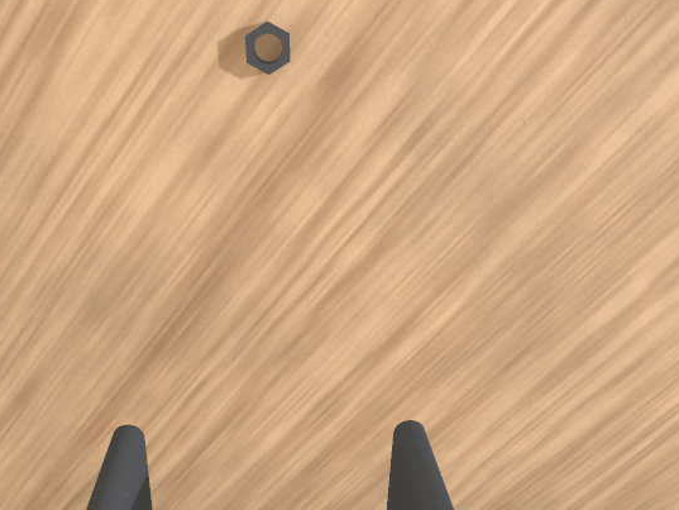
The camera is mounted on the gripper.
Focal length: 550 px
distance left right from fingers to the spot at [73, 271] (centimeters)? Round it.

7 cm to the left

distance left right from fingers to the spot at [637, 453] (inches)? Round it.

6 in to the right

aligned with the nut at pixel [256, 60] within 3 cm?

no

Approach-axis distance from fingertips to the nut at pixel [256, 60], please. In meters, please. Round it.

about 0.09 m

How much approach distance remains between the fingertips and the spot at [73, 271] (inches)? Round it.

about 4 in

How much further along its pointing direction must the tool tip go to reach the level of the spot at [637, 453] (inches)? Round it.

about 4 in

